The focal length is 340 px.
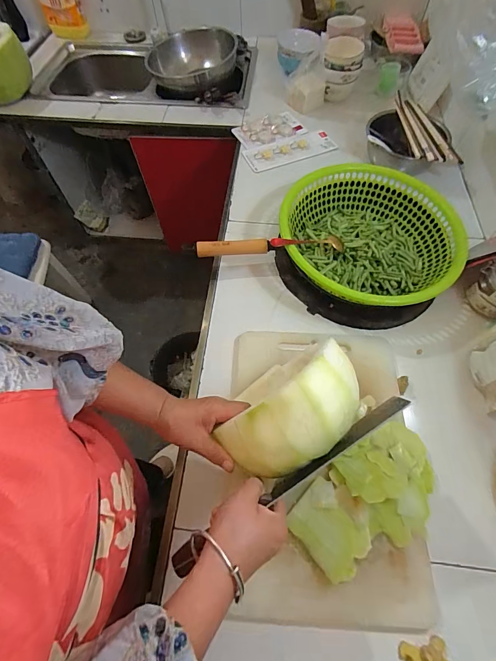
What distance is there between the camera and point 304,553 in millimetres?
504

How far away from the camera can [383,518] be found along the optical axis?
20.30 inches

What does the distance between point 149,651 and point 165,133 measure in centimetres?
111.4

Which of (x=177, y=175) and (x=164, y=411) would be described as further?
(x=177, y=175)

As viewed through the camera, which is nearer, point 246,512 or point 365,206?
point 246,512

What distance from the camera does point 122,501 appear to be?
442mm

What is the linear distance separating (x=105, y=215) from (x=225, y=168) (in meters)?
0.71

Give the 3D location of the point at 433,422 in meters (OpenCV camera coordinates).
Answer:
(0.308, 0.144, 0.582)

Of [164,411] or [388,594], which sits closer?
[164,411]

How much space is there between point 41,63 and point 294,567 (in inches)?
71.47

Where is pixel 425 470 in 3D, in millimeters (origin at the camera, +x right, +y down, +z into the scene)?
(270, 203, 542)

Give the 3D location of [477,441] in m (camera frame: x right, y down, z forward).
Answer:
(0.377, 0.172, 0.581)

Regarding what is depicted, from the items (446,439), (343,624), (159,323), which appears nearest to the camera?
(343,624)

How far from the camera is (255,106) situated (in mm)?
970

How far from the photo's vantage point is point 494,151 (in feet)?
2.60

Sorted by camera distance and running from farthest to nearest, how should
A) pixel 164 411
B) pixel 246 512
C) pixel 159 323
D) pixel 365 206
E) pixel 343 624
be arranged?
pixel 159 323
pixel 365 206
pixel 343 624
pixel 164 411
pixel 246 512

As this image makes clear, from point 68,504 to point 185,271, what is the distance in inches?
57.47

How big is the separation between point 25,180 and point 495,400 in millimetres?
2123

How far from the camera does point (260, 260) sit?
0.71 metres

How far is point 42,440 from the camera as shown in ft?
0.88

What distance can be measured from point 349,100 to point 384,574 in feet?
3.75

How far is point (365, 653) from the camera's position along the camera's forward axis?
0.47 m

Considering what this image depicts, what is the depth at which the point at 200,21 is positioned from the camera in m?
1.24
